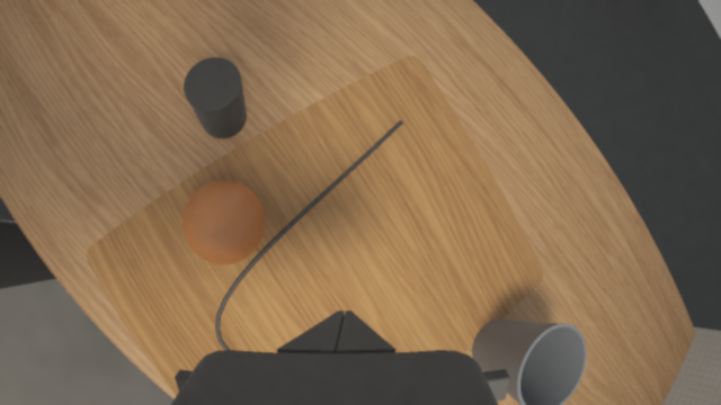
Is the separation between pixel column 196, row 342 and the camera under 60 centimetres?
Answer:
yes
